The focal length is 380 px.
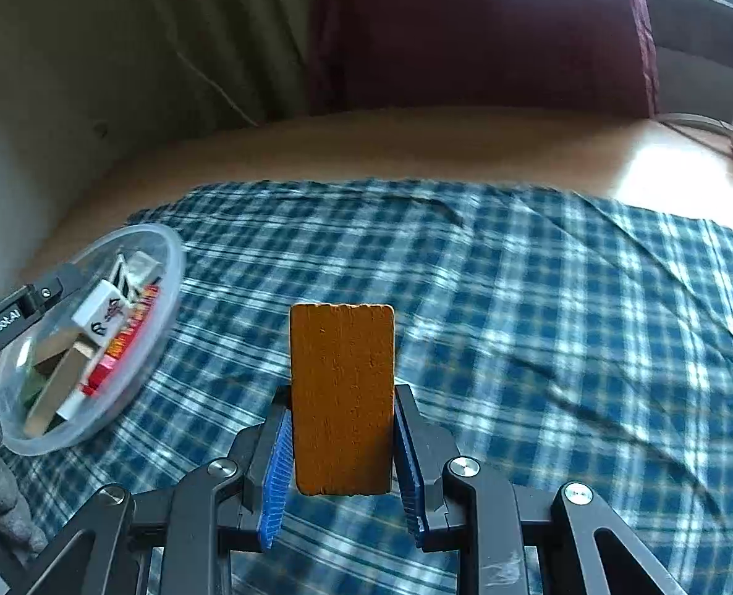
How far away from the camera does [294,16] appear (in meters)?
0.496

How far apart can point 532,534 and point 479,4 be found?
0.498m

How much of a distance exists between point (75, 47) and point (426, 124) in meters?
0.678

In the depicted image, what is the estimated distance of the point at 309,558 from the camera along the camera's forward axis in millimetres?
138

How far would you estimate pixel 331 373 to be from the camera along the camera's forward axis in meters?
0.105

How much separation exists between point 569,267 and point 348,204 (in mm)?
179

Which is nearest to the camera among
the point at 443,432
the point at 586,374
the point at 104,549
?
the point at 104,549

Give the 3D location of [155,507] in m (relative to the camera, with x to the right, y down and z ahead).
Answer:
(-0.046, 0.046, 0.065)

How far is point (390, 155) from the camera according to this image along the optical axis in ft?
1.148

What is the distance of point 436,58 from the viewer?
16.39 inches

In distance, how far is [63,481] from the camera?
0.591 ft

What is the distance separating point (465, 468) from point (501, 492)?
0.036ft

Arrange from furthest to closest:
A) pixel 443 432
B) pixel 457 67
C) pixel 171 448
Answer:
pixel 457 67, pixel 171 448, pixel 443 432

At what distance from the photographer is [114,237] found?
0.323 m

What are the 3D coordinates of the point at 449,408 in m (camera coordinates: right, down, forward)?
(0.040, 0.054, 0.175)

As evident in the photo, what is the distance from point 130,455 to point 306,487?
16.1 centimetres

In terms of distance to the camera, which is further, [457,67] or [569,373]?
[457,67]

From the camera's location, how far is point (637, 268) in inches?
7.94

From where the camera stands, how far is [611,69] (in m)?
0.312

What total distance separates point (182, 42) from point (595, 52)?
2.382ft

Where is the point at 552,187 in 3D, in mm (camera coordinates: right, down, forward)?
(150, -88, 271)

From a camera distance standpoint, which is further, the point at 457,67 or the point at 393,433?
the point at 457,67

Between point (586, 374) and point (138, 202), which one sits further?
point (138, 202)
